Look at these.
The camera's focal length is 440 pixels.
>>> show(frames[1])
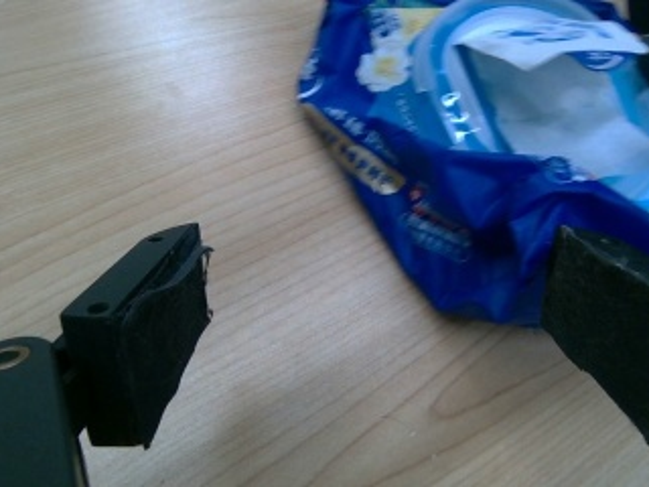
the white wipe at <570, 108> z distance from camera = 14.5 cm
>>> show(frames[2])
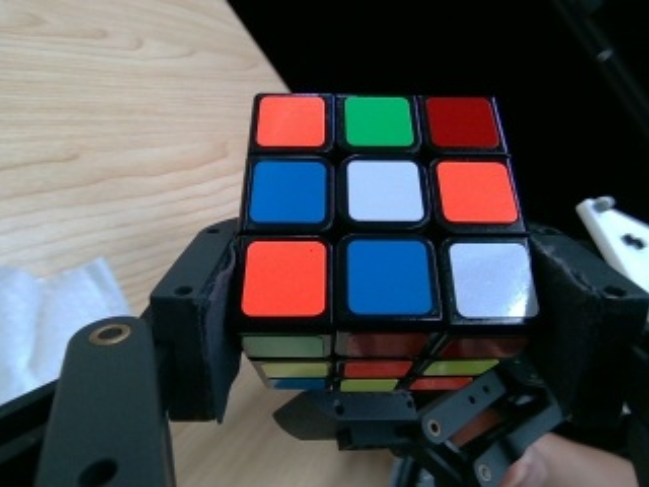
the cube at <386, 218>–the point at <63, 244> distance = 16.5 cm
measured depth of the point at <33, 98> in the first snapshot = 19.8 cm
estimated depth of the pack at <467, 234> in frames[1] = 13.8 cm
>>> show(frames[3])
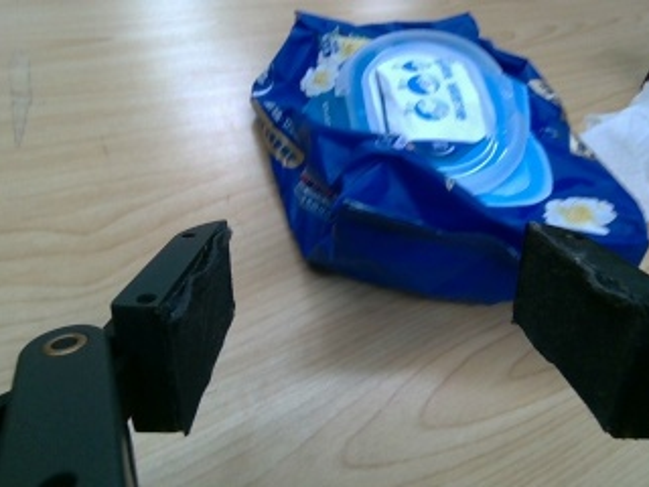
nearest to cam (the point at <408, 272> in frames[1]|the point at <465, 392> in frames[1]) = the point at <465, 392> in frames[1]
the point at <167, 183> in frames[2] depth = 26.9 cm
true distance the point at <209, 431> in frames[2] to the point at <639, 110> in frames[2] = 98.8 cm
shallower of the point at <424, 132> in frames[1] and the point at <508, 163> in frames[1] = the point at <508, 163> in frames[1]
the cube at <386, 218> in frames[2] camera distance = 9.0 cm
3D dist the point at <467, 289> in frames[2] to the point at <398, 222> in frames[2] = 1.9 cm
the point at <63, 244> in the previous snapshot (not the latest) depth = 19.4 cm
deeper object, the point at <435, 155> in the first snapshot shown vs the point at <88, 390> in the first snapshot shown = the point at <435, 155> in the first snapshot shown
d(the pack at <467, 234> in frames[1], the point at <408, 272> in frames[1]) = 2.6 cm
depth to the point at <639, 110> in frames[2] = 84.3 cm
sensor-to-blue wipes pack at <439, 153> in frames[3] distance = 17.9 cm
